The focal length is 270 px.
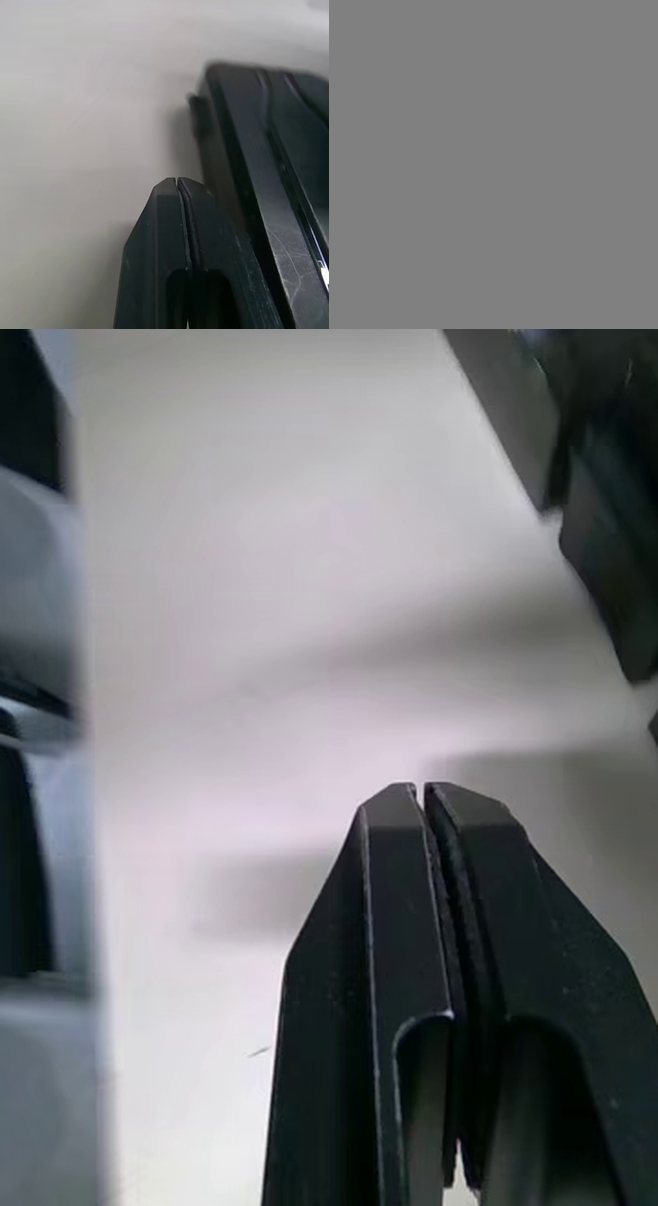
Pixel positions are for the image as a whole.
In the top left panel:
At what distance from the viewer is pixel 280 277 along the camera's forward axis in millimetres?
75

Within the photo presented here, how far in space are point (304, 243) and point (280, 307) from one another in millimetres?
22

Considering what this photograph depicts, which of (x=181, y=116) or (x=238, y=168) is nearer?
(x=238, y=168)

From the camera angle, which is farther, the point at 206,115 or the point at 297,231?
the point at 206,115

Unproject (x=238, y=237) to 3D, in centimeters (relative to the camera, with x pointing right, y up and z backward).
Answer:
(1.8, -1.8, -6.5)

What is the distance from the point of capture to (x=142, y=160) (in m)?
0.117

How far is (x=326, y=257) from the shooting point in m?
0.084

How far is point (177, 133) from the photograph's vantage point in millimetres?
133

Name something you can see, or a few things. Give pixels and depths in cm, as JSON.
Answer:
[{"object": "case", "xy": [288, 179], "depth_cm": 10.2}]

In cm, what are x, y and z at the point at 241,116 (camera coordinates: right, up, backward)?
(3.4, 2.1, -12.0)

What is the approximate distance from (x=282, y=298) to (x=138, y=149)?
77 millimetres

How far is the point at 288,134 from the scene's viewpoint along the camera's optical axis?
0.391 feet

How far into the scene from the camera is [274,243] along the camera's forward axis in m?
0.082

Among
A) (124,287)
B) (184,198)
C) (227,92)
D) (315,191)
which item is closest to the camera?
(124,287)

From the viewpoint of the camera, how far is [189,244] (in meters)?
0.060

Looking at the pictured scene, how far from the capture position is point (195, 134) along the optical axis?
0.134 m

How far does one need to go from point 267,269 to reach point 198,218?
28mm

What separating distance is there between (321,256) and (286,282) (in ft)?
0.056
